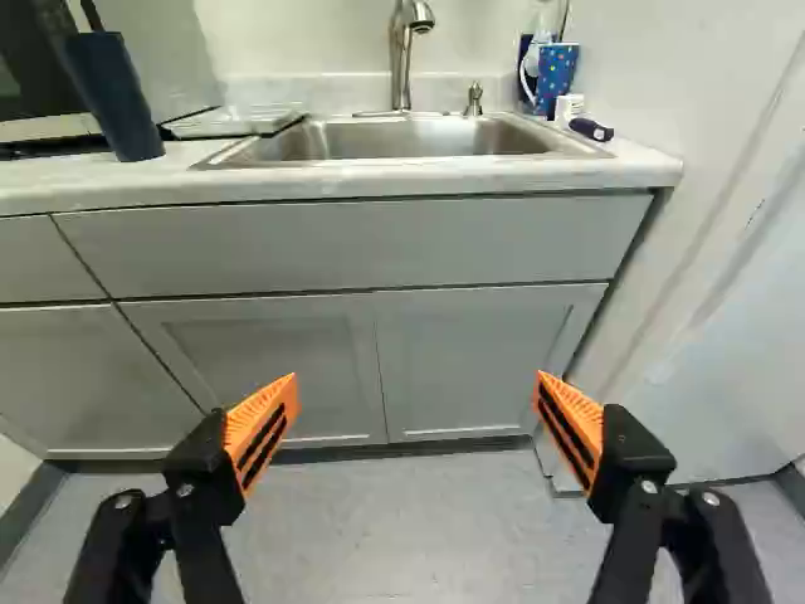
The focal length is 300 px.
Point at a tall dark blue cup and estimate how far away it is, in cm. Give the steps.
Location: (112, 100)
Edge pixels: (87, 107), (140, 86)
Apparent span = √((140 − 87)² + (107 − 86)²) = 57 px
Physical span ≈ 7.7 cm
Depth = focal length × physical span ÷ apparent span = 300 × 7.7 ÷ 57 = 40.5 cm
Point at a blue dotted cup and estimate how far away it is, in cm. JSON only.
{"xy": [555, 73], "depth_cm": 65.6}
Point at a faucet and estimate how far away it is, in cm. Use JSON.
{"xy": [403, 50], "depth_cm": 65.4}
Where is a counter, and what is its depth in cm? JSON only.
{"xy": [352, 185], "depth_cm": 40.6}
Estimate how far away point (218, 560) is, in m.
0.08
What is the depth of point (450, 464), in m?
0.83
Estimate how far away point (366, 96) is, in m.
0.79
